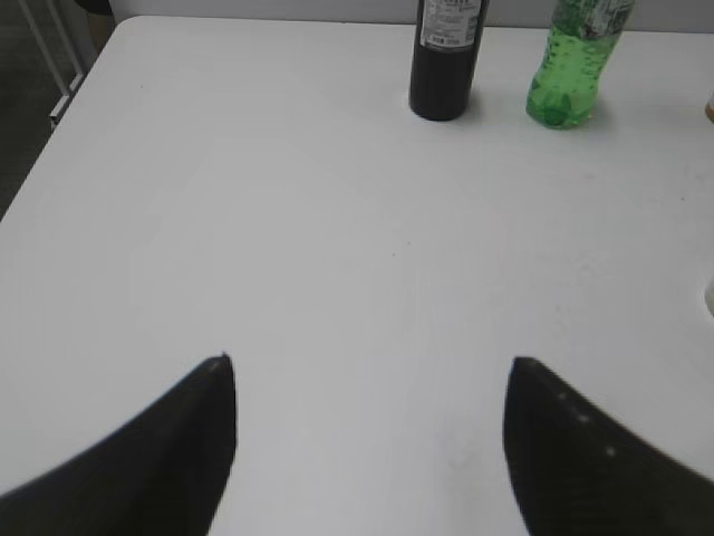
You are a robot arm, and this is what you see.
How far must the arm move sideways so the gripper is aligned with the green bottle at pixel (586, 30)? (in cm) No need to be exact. right by 18 centimetres
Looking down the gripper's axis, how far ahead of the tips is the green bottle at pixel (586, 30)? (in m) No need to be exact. around 0.39 metres
